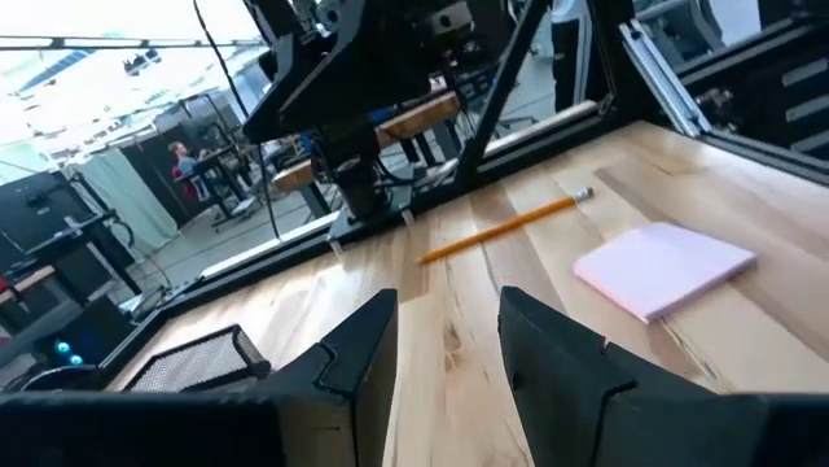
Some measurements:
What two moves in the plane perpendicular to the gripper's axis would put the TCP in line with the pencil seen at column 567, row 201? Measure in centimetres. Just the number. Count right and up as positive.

(13.4, -5.0)

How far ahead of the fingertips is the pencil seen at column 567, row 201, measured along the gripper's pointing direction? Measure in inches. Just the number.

11.6

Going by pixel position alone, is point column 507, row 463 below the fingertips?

yes

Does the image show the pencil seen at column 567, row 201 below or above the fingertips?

above

